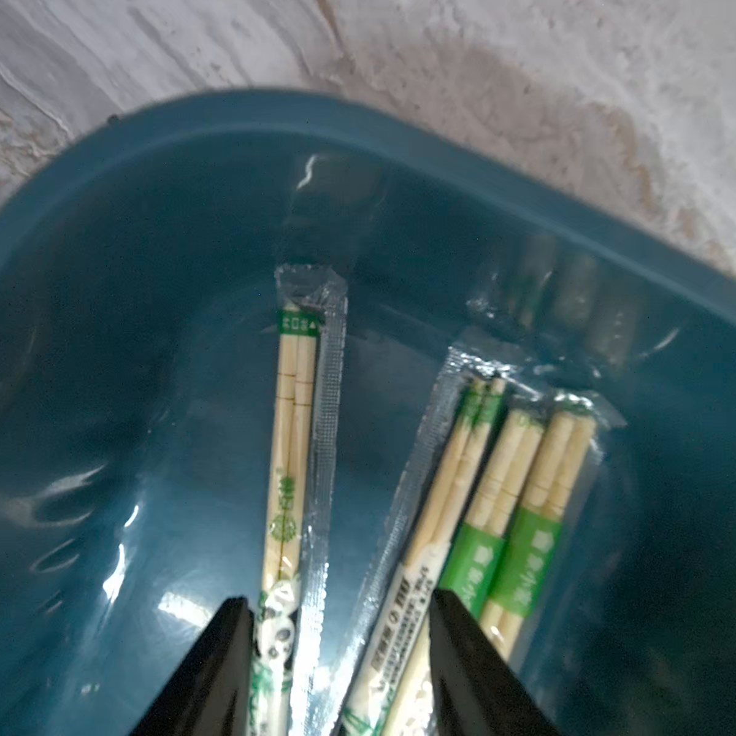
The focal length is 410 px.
The shallow dark teal plastic tray at 89,514 is on the left or the right of the end effector?
left
I'd like the distance from the camera to the shallow dark teal plastic tray at 89,514. In millimetres, please.
120
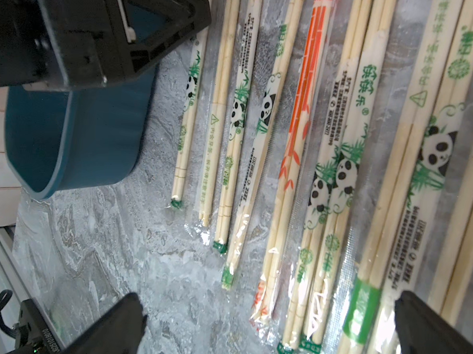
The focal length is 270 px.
The shallow dark teal plastic tray at 73,134 is on the left or the right of the end effector?
left
I'd like the distance from the camera to the panda at 435,151. In millimetres, please.
115
